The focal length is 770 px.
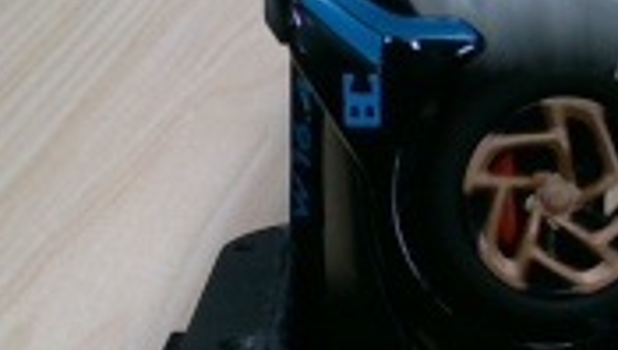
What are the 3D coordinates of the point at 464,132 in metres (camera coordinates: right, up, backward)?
(0.013, 0.004, -0.066)

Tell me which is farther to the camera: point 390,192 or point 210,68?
point 210,68

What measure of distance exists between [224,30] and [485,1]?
0.203 m

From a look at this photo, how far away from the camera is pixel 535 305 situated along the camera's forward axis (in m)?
0.066

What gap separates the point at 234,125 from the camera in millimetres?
237

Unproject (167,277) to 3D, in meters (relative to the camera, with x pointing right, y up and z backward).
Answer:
(-0.037, -0.027, -0.204)

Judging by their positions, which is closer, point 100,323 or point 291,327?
point 291,327

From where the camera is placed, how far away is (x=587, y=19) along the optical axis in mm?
68

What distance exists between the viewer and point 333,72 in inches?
2.83

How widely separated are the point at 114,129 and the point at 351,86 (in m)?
0.179

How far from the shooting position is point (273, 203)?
0.714 feet

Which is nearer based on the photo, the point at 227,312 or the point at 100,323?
the point at 227,312

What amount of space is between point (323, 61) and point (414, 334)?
2.7 cm

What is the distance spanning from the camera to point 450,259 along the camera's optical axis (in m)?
0.066

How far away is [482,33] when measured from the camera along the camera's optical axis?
0.068 meters

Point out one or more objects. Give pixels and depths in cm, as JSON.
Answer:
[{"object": "gold-spoked wheel", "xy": [559, 189], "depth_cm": 6.6}]

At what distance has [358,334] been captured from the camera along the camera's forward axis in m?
0.074
